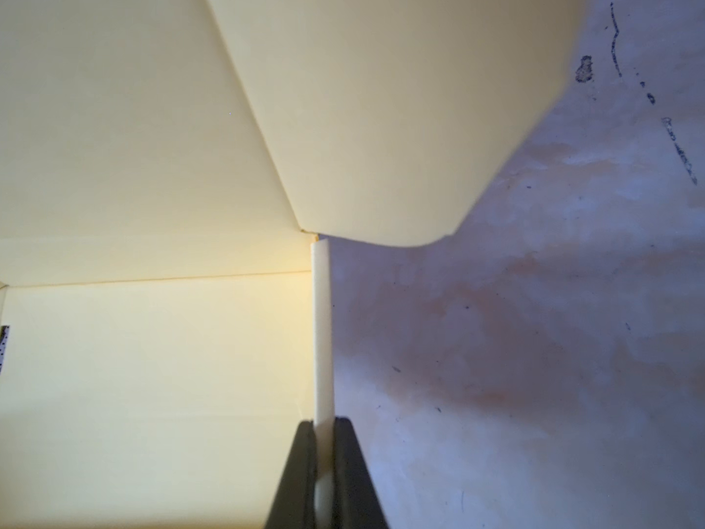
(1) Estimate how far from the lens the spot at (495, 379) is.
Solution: 18.7 centimetres
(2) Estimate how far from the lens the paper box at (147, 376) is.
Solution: 13.8 centimetres
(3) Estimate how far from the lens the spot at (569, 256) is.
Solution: 19.1 centimetres
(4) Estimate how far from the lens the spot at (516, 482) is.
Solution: 16.6 centimetres
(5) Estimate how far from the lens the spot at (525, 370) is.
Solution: 18.1 centimetres
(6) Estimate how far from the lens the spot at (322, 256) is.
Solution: 9.9 centimetres
